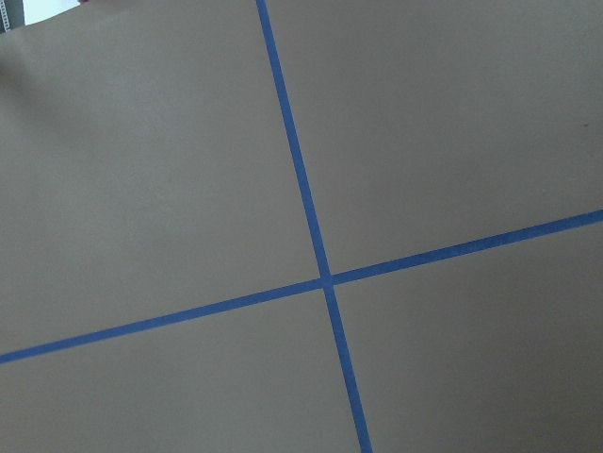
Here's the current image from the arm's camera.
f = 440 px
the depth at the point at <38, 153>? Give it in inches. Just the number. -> 20.1
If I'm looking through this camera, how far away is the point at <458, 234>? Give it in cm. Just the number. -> 39.7
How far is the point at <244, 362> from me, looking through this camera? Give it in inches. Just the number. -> 16.8
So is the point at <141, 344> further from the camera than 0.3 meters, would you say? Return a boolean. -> true
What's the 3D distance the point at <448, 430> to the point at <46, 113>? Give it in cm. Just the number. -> 54.6
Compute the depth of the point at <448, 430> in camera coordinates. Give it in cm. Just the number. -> 37.8
